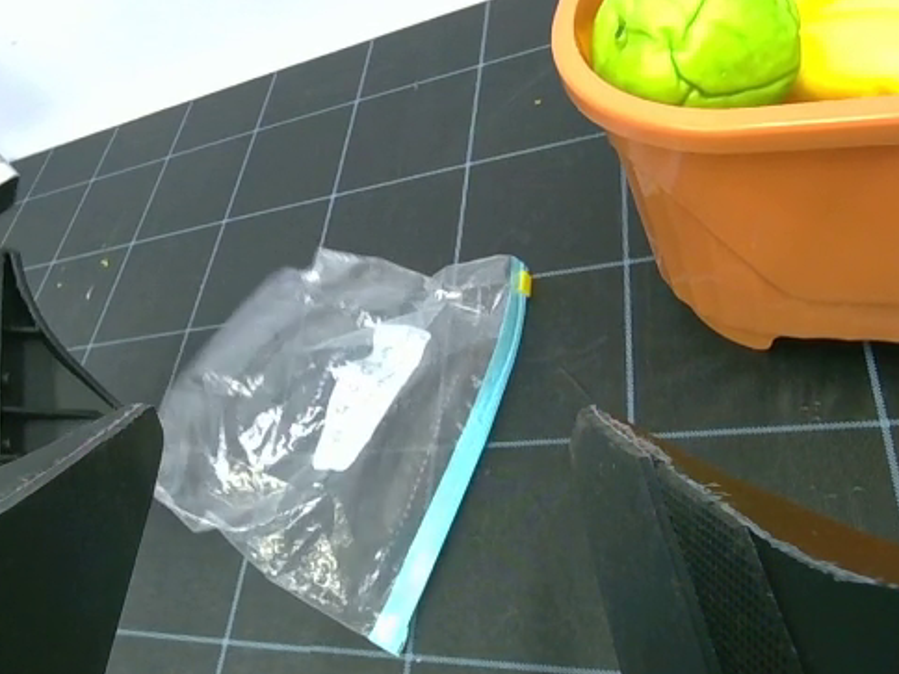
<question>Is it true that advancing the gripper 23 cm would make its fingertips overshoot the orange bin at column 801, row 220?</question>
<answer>yep</answer>
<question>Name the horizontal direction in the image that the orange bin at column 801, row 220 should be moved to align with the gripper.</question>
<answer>left</answer>
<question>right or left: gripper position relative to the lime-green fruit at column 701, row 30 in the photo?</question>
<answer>left</answer>
